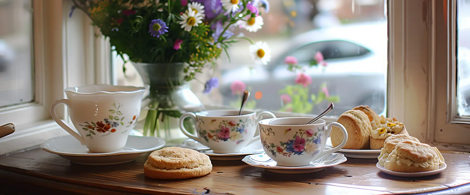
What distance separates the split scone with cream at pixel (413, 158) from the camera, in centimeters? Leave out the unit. 61.8
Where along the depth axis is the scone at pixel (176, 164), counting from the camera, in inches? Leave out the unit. 25.4
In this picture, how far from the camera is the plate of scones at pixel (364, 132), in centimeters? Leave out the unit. 71.3
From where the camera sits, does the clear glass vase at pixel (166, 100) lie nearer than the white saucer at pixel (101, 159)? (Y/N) N
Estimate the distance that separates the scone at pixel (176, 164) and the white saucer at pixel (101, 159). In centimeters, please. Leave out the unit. 11.9
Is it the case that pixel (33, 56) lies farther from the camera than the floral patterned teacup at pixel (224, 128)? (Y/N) Y
